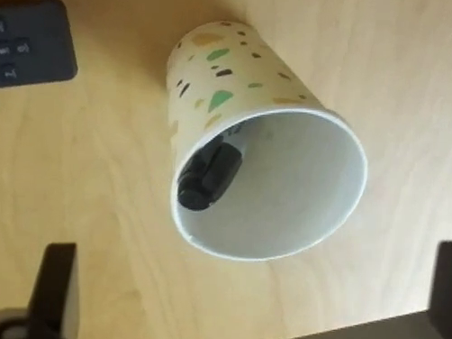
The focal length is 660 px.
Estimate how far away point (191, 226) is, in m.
0.301
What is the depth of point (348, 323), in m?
0.531
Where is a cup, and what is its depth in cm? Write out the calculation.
Position in the image: (226, 77)
Opposite edges: (171, 142), (358, 138)
Apparent span = √((358 - 171)² + (142 - 138)²) = 187 px
Physical span ≈ 7.9 cm
Distance from the camera = focal length × physical span / apparent span = 660 × 7.9 / 187 = 27.9 cm
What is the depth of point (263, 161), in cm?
32.9
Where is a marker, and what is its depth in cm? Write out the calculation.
Position in the image: (211, 173)
Opposite edges: (195, 154), (234, 177)
Apparent span = √((234 - 195)² + (177 - 154)²) = 45 px
Physical span ≈ 1.9 cm
Distance from the camera = focal length × physical span / apparent span = 660 × 1.9 / 45 = 27.9 cm
